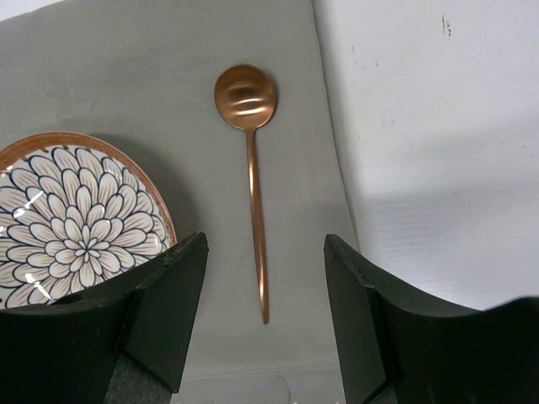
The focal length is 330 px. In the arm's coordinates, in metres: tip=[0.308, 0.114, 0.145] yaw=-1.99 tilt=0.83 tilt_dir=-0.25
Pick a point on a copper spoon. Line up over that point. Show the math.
Copper spoon: at (246, 93)
Spot straight below the gripper: (298, 215)
Error right in the picture ≈ -0.038 m
Error up in the picture ≈ 0.096 m
Picture right, in the arm's axes = (cos(yaw), sin(yaw)) = (cos(-1.99), sin(-1.99)) = (-0.407, -0.913)
Picture up, in the arm's axes = (-sin(yaw), cos(yaw)) = (0.913, -0.407)
Move = error right × picture right + error up × picture up = -0.038 × (-0.407, -0.913) + 0.096 × (0.913, -0.407) = (0.103, -0.004) m
Target = tip + move = (0.308, 0.114) + (0.103, -0.004) = (0.411, 0.110) m
Length of the move = √(0.103² + (-0.004)²) = 0.103 m
Lined up already (within 0.02 m)? 0.103 ≥ 0.02, so no
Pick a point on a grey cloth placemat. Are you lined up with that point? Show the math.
Grey cloth placemat: at (122, 71)
Spot straight below the gripper: (298, 215)
Error right in the picture ≈ -0.156 m
Error up in the picture ≈ 0.123 m
Picture right, in the arm's axes = (cos(yaw), sin(yaw)) = (cos(-1.99), sin(-1.99)) = (-0.407, -0.913)
Picture up, in the arm's axes = (-sin(yaw), cos(yaw)) = (0.913, -0.407)
Move = error right × picture right + error up × picture up = -0.156 × (-0.407, -0.913) + 0.123 × (0.913, -0.407) = (0.176, 0.092) m
Target = tip + move = (0.308, 0.114) + (0.176, 0.092) = (0.484, 0.206) m
Length of the move = √(0.176² + 0.092²) = 0.199 m
Lined up (within 0.02 m)? 0.199 ≥ 0.02, so no
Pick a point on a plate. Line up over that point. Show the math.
Plate: at (85, 218)
Spot straight below the gripper: (298, 215)
Error right in the picture ≈ -0.191 m
Error up in the picture ≈ -0.007 m
Picture right, in the arm's axes = (cos(yaw), sin(yaw)) = (cos(-1.99), sin(-1.99)) = (-0.407, -0.913)
Picture up, in the arm's axes = (-sin(yaw), cos(yaw)) = (0.913, -0.407)
Move = error right × picture right + error up × picture up = -0.191 × (-0.407, -0.913) + (-0.007) × (0.913, -0.407) = (0.071, 0.177) m
Target = tip + move = (0.308, 0.114) + (0.071, 0.177) = (0.379, 0.291) m
Length of the move = √(0.071² + 0.177²) = 0.191 m
Lined up already (within 0.02 m)? 0.191 ≥ 0.02, so no
